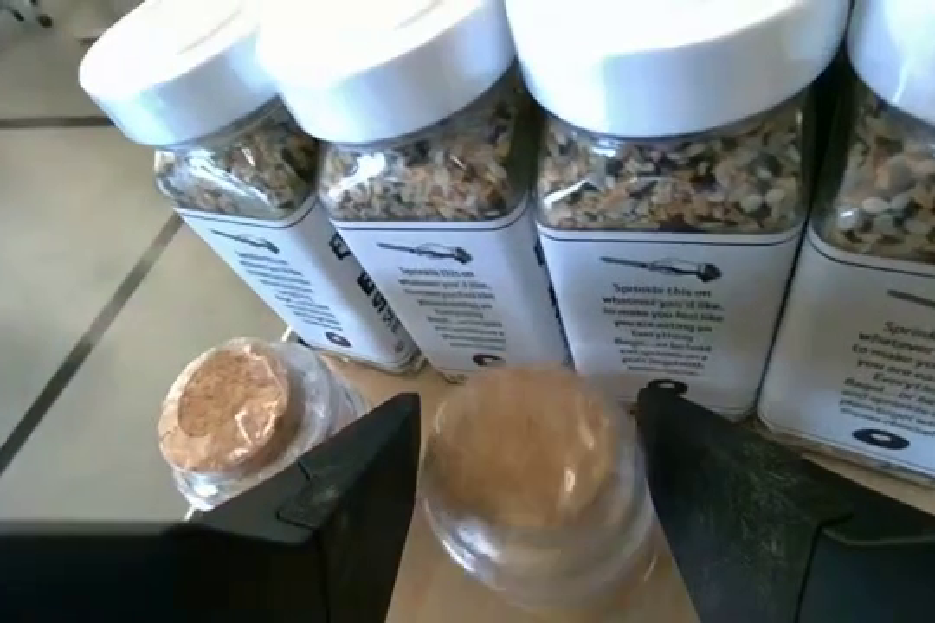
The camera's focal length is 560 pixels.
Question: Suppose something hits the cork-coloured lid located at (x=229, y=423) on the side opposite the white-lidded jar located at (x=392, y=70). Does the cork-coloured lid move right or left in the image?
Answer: right

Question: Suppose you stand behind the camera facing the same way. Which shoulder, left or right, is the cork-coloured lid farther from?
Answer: right

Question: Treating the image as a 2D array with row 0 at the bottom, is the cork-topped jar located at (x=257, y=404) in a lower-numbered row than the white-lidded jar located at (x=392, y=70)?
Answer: yes

